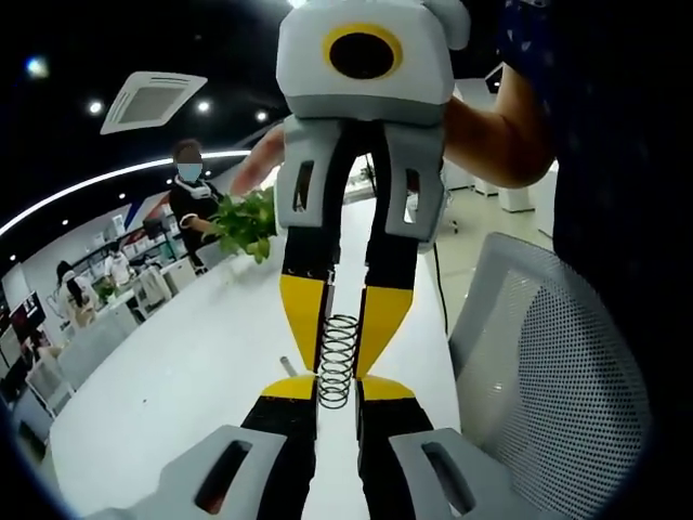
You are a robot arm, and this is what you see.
The distance from the camera to the spot at column 440, row 167 is 0.093 m.
The distance from the camera to the spot at column 264, row 141 comes out to 0.117 m.
Out of the spot at column 311, row 169 and the spot at column 519, row 297, closest to the camera is the spot at column 311, row 169.
The spot at column 432, row 121 is at a depth of 0.087 m.
The segment joining the spot at column 409, row 90 and the spot at column 519, row 297 has a length of 0.219 m.
The distance from the camera to the spot at column 409, row 90 is 0.070 m.
Straight-line distance, the spot at column 311, row 169 to the spot at column 432, row 121: 0.064 m.
The spot at column 407, row 347 lies at a distance from the spot at column 264, row 141 of about 0.314 m.
